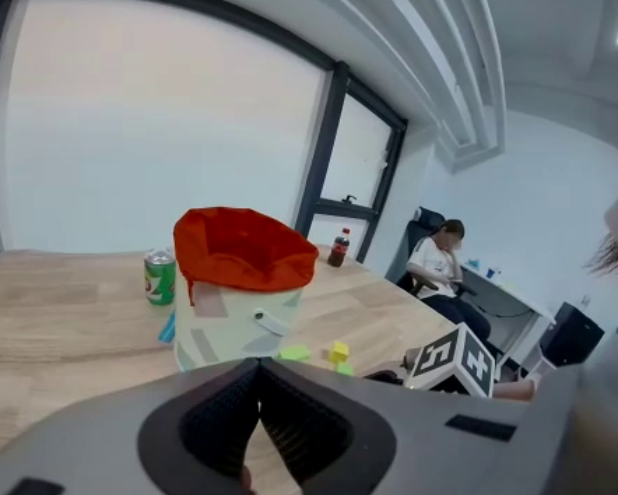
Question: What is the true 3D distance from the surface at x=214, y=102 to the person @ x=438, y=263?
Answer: Roughly 188.6 centimetres.

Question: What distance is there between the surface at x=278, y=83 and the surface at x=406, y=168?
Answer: About 130.8 centimetres.

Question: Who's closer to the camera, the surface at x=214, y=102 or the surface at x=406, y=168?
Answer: That would be the surface at x=214, y=102.

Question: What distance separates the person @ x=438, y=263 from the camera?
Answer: 169.0 centimetres from the camera.

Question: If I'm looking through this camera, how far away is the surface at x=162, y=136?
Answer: The camera is 69.6 centimetres from the surface at x=162, y=136.

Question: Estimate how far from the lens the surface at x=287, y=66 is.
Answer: The camera is 94.0 centimetres from the surface at x=287, y=66.

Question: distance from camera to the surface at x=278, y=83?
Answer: The camera is 95.1 centimetres from the surface at x=278, y=83.

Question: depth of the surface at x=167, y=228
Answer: Close to 85.8 centimetres.

